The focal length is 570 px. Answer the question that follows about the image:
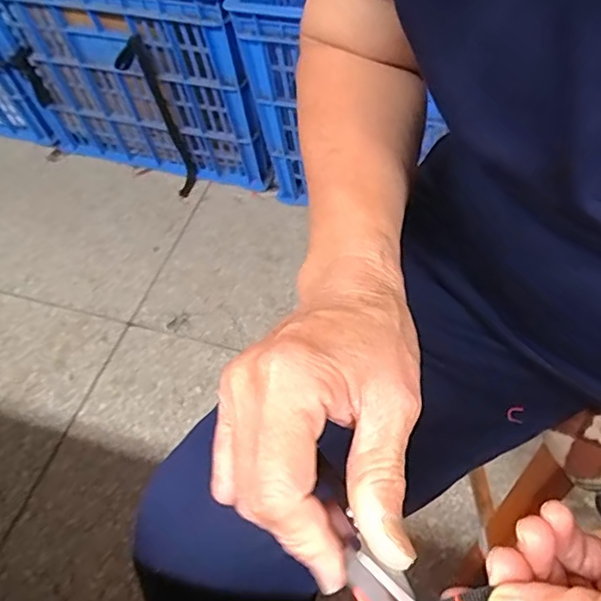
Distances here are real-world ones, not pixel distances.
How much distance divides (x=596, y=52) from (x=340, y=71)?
0.593 ft

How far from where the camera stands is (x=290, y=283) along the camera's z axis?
1211 mm

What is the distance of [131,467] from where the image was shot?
3.463 feet

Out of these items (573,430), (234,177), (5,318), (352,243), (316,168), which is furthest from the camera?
(234,177)

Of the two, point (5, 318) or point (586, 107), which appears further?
point (5, 318)

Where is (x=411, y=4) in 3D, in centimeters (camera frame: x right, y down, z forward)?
(4.6, -12.2, 23.3)

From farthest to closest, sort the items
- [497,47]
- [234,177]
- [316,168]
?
[234,177], [316,168], [497,47]

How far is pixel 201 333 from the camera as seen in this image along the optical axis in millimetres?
1181

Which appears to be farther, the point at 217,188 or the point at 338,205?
the point at 217,188

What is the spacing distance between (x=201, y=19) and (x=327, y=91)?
81.7 centimetres

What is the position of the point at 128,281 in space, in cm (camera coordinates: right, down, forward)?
(-37.1, -4.2, 127.4)

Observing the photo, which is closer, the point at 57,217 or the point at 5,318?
the point at 5,318

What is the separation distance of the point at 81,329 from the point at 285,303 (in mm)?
423

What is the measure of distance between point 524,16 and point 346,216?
0.381 feet

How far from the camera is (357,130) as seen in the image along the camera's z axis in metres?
0.322

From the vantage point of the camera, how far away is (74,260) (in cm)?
131.5

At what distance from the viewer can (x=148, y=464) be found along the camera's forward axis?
1.057 metres

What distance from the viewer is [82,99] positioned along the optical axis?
131.8 centimetres

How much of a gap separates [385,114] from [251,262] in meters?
0.952

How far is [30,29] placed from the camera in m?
1.248

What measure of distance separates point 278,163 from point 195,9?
337 mm

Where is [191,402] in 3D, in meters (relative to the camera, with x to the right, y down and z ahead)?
(-0.203, 0.192, 1.102)

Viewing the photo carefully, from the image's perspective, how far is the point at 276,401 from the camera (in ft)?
0.656
